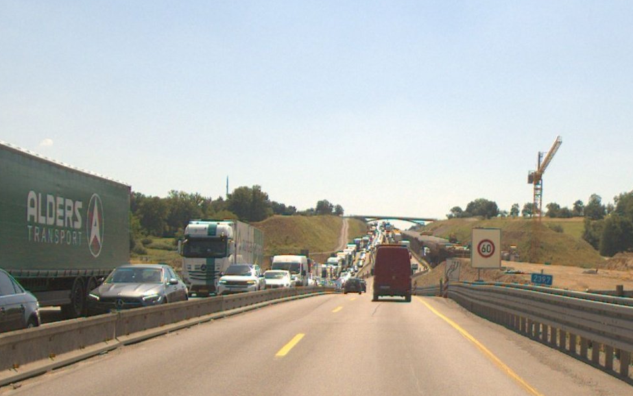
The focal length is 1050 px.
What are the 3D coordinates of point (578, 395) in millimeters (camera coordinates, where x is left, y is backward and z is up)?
(-3268, -12773, -2335)

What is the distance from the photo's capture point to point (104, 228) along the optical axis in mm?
31719

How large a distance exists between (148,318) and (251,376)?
6550mm

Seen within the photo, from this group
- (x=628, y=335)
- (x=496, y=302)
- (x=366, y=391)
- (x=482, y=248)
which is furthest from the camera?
(x=482, y=248)

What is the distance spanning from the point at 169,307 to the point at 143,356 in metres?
5.67

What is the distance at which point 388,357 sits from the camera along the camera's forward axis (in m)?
17.6

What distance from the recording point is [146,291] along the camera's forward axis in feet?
84.4

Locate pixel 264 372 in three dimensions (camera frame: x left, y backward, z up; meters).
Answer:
(0.73, -14.98, -2.37)

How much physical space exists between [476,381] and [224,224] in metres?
44.3

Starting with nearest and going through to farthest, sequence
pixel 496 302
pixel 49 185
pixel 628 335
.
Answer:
pixel 628 335, pixel 49 185, pixel 496 302

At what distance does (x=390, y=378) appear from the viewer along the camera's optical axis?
14378mm

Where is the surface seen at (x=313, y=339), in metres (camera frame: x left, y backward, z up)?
(0.06, -21.17, -2.72)

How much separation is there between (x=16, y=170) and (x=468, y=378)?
13328 mm

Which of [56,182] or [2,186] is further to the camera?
[56,182]

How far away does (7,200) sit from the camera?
76.9 ft

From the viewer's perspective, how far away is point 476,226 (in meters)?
42.7

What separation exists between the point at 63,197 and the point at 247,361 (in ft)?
41.2

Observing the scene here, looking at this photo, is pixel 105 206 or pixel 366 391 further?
pixel 105 206

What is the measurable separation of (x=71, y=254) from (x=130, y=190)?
6814 millimetres

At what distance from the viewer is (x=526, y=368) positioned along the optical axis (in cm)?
1610

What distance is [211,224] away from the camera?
5792 centimetres

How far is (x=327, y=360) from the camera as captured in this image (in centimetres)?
1683

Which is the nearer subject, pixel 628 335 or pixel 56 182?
pixel 628 335
